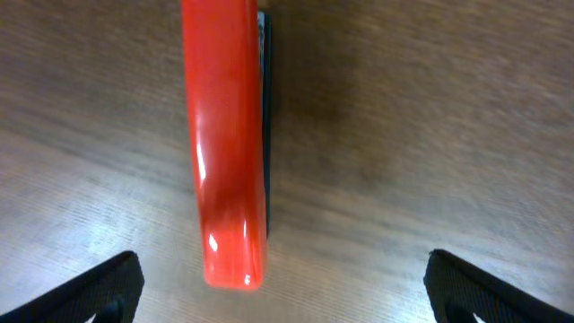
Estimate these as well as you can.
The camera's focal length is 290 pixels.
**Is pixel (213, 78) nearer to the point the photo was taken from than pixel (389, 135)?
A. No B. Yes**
B

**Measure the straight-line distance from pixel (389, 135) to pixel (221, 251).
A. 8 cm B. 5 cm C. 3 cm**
A

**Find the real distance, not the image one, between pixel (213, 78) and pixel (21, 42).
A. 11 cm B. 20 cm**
A

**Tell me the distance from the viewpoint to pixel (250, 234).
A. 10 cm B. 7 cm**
A

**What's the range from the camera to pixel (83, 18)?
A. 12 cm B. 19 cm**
A

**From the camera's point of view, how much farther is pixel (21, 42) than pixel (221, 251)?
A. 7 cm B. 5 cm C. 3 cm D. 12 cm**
C

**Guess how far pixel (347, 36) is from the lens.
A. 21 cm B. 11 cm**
B

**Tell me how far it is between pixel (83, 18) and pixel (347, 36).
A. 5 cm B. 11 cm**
B

